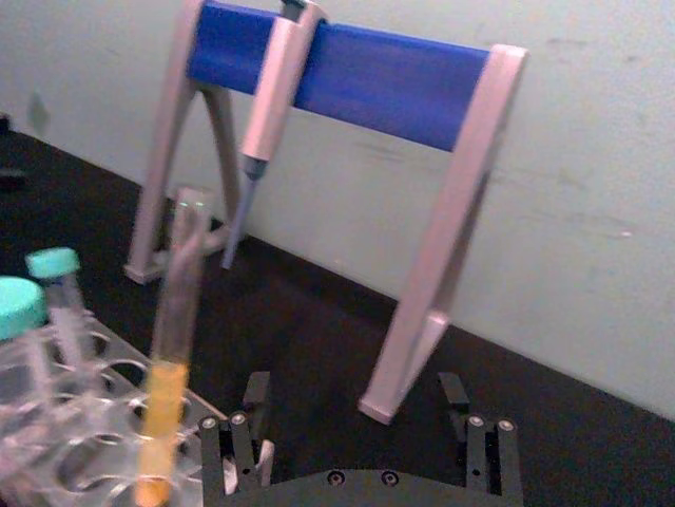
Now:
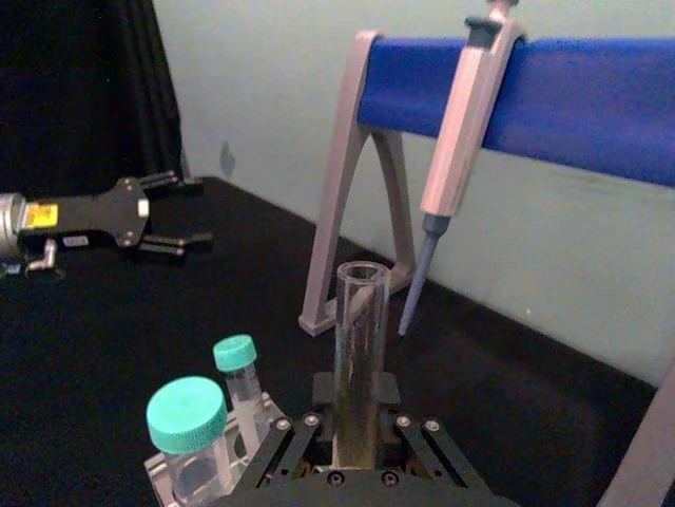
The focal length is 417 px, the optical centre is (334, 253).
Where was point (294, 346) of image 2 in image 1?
[120, 293]
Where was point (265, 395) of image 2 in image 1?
[88, 312]
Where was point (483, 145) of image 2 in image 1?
[295, 104]
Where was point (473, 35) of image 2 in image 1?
[285, 10]
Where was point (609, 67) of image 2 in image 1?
[380, 51]
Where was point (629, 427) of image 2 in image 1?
hidden
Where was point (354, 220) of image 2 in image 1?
[186, 183]
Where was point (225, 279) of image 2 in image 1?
[36, 234]
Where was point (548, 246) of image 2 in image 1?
[352, 204]
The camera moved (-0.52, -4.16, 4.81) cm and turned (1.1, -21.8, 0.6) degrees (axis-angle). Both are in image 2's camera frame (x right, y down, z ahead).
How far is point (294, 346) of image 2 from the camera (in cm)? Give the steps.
Match in image 1: (120, 293)
Lens distortion: small
With the camera's turn undone = (120, 293) rotated by (-1.1, 21.8, -0.6) degrees = (295, 298)
Shift in y = 298 - 346 = -48 px
Pixels from centre = 298 - 253 = 45 px
Depth = (focal length × move down - pixels from centre × move ahead) / shift = (417 × (-4.16) - 45 × 4.81) / (-48) = (-1734.72 - 216.45) / (-48) = -1951.17 / (-48) = 40.6 cm
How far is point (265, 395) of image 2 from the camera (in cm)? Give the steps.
Match in image 1: (88, 312)
Lens distortion: small
With the camera's turn undone = (88, 312) rotated by (-1.1, 21.8, -0.6) degrees = (270, 314)
Shift in y = 314 - 395 = -81 px
Pixels from centre = 314 - 253 = 61 px
Depth = (focal length × move down - pixels from centre × move ahead) / shift = (417 × (-4.16) - 61 × 4.81) / (-81) = (-1734.72 - 293.41) / (-81) = -2028.13 / (-81) = 25.0 cm
